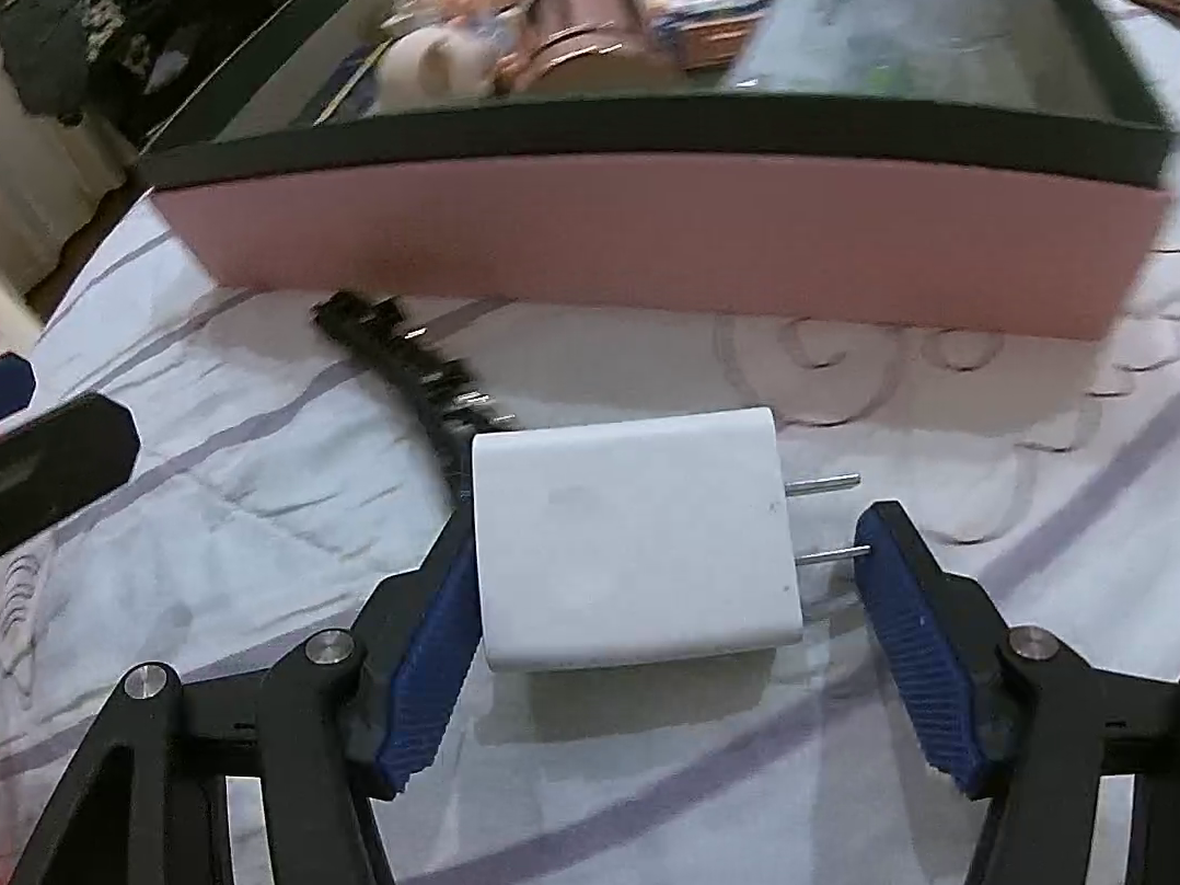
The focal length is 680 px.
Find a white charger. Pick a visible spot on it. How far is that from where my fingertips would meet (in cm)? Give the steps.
Where the fingertips would meet: at (680, 530), depth ≈ 12.9 cm
White charger: at (624, 543), depth ≈ 9.8 cm
Forward = object depth − fingertip depth = 9.8 − 12.9 = -3.1 cm
Right of the fingertips ≈ -0.9 cm
Down from the fingertips ≈ -0.7 cm
Distance = √(forward² + right² + down²) = √((-3.1)² + (-0.9)² + (-0.7)²) = 3.3 cm
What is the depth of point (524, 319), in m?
0.17
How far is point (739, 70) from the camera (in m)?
0.16
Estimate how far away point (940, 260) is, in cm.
13.2
